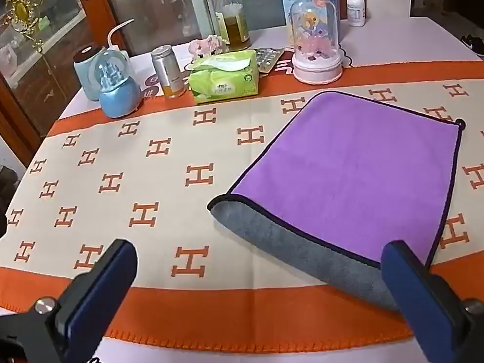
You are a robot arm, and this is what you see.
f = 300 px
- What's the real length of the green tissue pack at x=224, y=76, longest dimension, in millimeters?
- 141 mm.
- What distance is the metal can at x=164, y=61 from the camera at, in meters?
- 0.594 m.
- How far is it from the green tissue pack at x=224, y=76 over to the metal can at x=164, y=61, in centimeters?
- 14.5 cm.
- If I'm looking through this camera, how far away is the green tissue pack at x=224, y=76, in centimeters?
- 56.3 cm.
